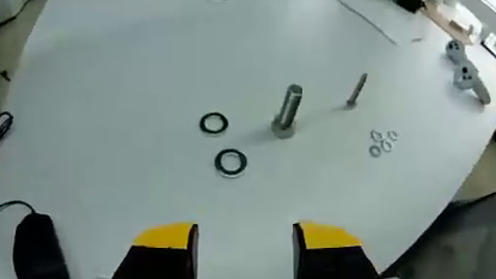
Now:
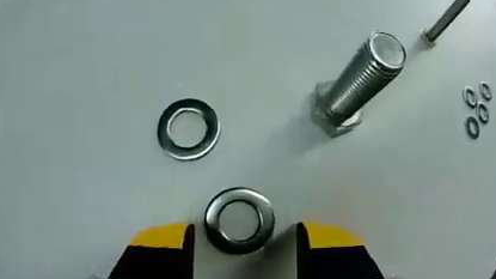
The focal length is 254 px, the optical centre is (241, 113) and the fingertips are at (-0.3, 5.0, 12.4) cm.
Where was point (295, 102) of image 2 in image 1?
[267, 120]
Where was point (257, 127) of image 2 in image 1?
[245, 128]
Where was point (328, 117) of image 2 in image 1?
[278, 127]
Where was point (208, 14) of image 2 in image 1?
[230, 79]
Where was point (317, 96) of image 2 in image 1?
[275, 118]
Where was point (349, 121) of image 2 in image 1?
[289, 130]
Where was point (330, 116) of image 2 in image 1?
[279, 126]
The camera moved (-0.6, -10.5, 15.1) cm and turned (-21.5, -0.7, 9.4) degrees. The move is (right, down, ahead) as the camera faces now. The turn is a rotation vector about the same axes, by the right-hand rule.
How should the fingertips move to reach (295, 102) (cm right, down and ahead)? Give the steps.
Same point in image 1: (267, 120)
Lens distortion: small
Corrected for the turn = (267, 120) rotated by (21.5, 0.7, -9.4) degrees = (265, 16)
Disparity in y = 16 − 102 = -86 px
Pixels from centre = 16 − 113 = -97 px
Depth = (focal length × move down − pixels from centre × move ahead) / disparity = (254 × (-10.5) − (-97) × 15.1) / (-86) = (-2667 − (-1464.7)) / (-86) = -1202.3 / (-86) = 14.0 cm
Right of the camera = (x − centre x) × depth / focal length = (295 − 241) × 14.0 / 254 = 3.0 cm
Down from the camera = (y − centre y) × depth / focal length = (102 − 113) × 14.0 / 254 = -0.6 cm
Offset = (right, down, depth) − fingertips = (3.0, -0.6, 14.0) − (-0.3, 5.0, 12.4) = (3.3, -5.6, 1.6) cm
Between the fingers? no
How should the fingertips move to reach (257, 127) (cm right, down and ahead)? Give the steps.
Same point in image 1: (245, 128)
Lens distortion: small
Corrected for the turn = (245, 128) rotated by (21.5, 0.7, -9.4) degrees = (243, 29)
Disparity in y = 29 − 127 = -98 px
Pixels from centre = 29 − 113 = -84 px
Depth = (focal length × move down − pixels from centre × move ahead) / disparity = (254 × (-10.5) − (-84) × 15.1) / (-98) = (-2667 − (-1268.4)) / (-98) = -1398.6 / (-98) = 14.3 cm
Right of the camera = (x − centre x) × depth / focal length = (257 − 241) × 14.3 / 254 = 0.9 cm
Down from the camera = (y − centre y) × depth / focal length = (127 − 113) × 14.3 / 254 = 0.8 cm
Offset = (right, down, depth) − fingertips = (0.9, 0.8, 14.3) − (-0.3, 5.0, 12.4) = (1.2, -4.2, 1.9) cm
Between the fingers? no
